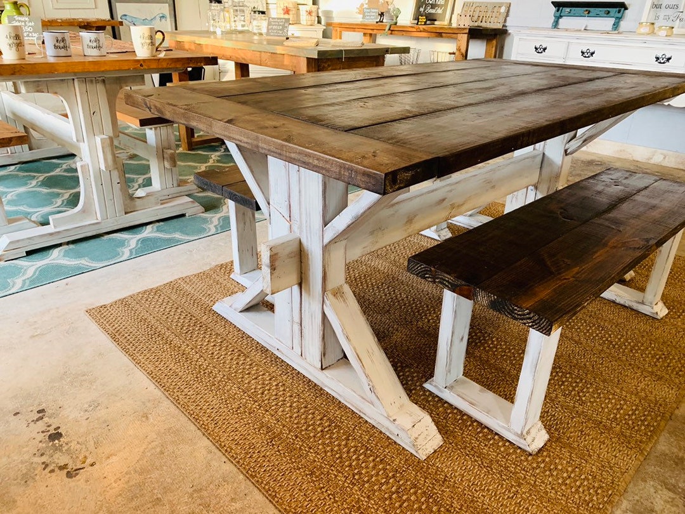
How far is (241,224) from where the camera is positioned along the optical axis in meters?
1.82

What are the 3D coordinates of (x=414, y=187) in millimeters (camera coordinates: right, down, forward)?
(378, -365, 2762)

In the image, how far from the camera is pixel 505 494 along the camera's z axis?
3.67 ft

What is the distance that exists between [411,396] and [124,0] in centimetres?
558

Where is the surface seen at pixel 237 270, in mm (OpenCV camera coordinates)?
(-389, 48, 1945)

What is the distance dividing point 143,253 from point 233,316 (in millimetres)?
708

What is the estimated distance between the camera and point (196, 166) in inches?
131

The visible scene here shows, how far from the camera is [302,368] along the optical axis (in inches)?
57.8

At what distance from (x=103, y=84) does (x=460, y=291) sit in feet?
5.92

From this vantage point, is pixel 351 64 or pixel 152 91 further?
pixel 351 64

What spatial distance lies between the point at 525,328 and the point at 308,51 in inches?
67.8

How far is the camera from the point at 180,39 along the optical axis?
12.0 feet

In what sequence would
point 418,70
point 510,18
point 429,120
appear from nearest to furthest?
point 429,120, point 418,70, point 510,18

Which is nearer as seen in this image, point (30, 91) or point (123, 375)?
point (123, 375)

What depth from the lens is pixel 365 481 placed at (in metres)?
1.14

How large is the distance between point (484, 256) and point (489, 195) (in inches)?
25.2

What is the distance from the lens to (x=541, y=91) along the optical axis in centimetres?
155

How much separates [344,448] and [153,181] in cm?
192

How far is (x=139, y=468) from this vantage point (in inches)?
45.8

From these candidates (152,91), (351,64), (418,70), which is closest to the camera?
(152,91)

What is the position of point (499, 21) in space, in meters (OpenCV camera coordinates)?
(1.23, -1.85, 4.13)

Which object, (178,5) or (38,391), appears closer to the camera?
(38,391)

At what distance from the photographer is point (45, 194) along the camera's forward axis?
111 inches
